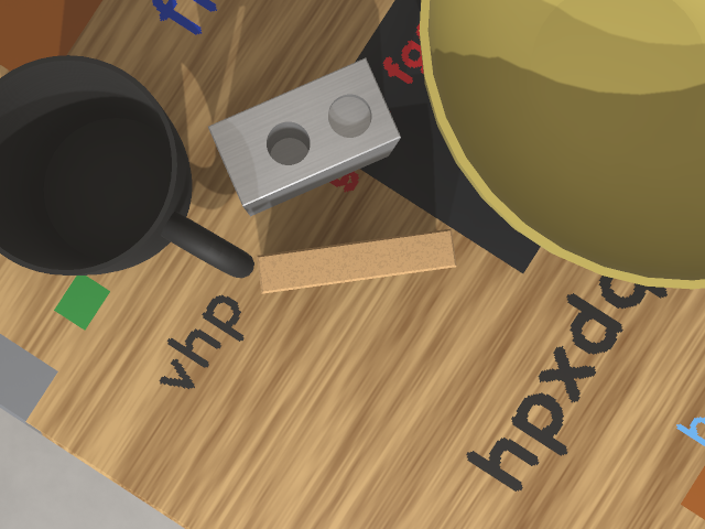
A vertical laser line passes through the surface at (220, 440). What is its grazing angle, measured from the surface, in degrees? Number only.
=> 90
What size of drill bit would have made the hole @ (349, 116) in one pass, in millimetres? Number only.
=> 16
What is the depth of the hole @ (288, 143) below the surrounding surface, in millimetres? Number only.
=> 30
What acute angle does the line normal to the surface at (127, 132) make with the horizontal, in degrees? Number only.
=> 90
